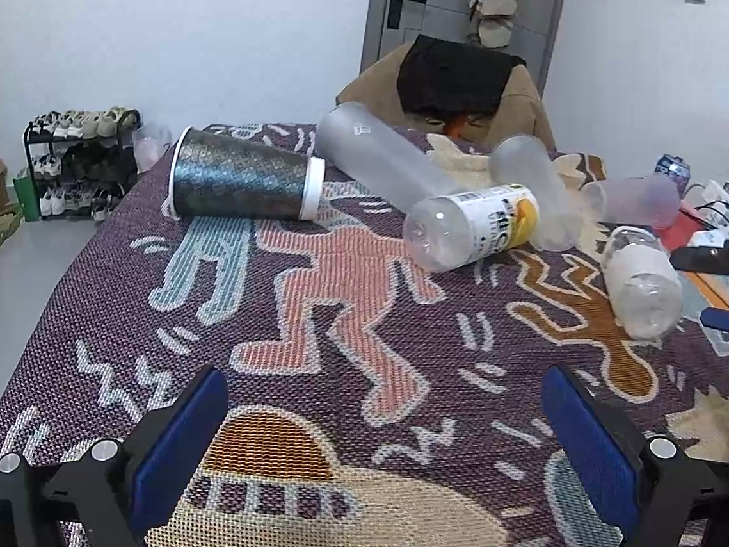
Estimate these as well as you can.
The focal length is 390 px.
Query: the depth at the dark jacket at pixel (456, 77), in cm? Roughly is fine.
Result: 94 cm
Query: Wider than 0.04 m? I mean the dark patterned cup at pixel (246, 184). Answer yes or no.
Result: yes
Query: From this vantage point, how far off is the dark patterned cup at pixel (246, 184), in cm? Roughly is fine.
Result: 32 cm
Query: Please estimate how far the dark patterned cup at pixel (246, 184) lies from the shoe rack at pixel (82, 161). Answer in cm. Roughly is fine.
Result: 175 cm
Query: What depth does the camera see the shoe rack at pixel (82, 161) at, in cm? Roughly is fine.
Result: 143 cm
